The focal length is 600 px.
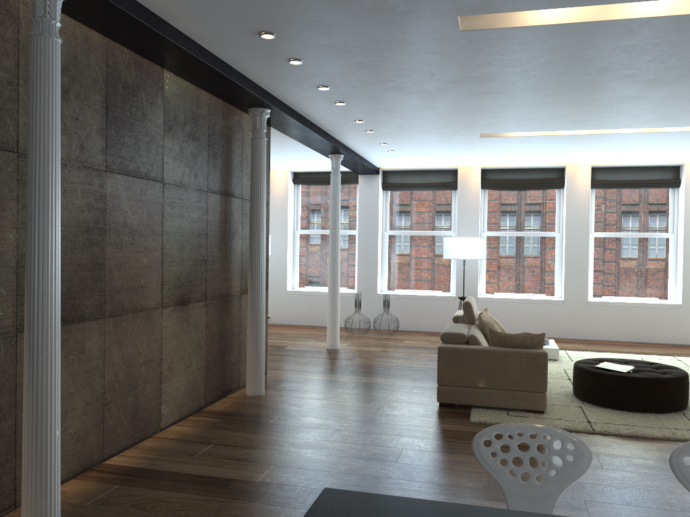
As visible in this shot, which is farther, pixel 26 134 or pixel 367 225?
pixel 367 225

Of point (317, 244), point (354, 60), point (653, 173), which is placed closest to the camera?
point (354, 60)

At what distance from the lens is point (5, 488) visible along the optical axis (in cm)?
330

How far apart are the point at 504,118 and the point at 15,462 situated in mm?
5667

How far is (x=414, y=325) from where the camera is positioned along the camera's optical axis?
432 inches

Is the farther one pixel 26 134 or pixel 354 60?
pixel 354 60

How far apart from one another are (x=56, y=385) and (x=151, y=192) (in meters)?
1.83

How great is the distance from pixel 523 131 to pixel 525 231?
3713 mm

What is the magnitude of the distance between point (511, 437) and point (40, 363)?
11.5ft

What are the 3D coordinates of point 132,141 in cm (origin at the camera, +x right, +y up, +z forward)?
(-155, 86, 436)

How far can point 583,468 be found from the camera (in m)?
2.18

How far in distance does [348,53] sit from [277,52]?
0.54 metres

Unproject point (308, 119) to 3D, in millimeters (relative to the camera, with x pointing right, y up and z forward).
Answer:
(-427, 1618, 6949)

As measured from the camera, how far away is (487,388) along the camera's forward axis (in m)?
5.59

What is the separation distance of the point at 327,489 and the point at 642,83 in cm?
484

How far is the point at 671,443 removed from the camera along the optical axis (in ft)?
15.5

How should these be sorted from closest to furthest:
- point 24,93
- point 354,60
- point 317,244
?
point 24,93
point 354,60
point 317,244

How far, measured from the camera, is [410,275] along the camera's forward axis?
37.2 feet

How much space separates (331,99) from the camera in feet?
19.7

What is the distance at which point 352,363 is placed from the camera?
7.84 metres

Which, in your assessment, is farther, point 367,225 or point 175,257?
point 367,225

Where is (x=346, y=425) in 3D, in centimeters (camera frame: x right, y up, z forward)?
(1, -142, 508)

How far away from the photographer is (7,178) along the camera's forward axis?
3267 millimetres
